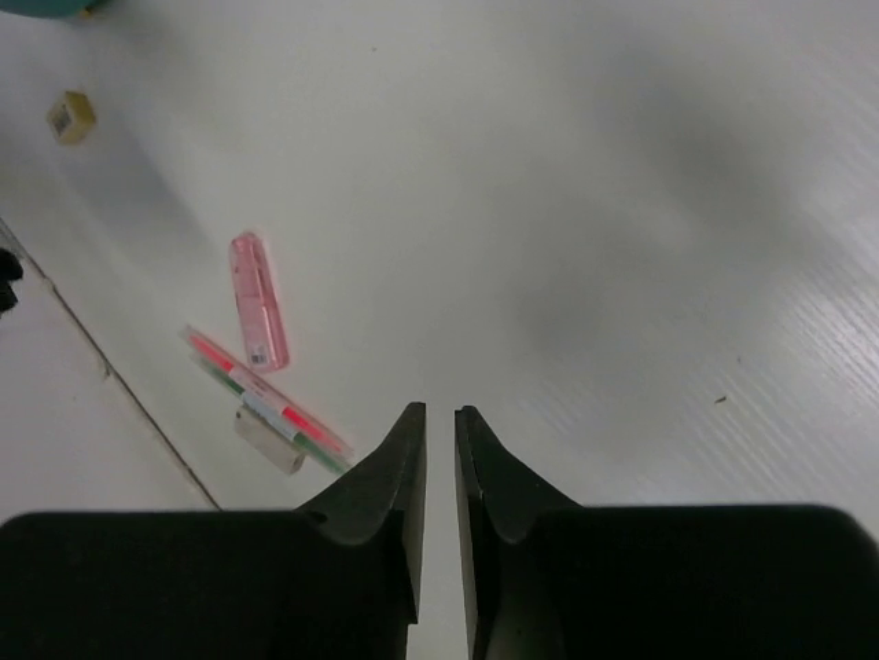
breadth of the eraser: 3.5 cm
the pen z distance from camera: 34.9 cm
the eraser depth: 36.4 cm
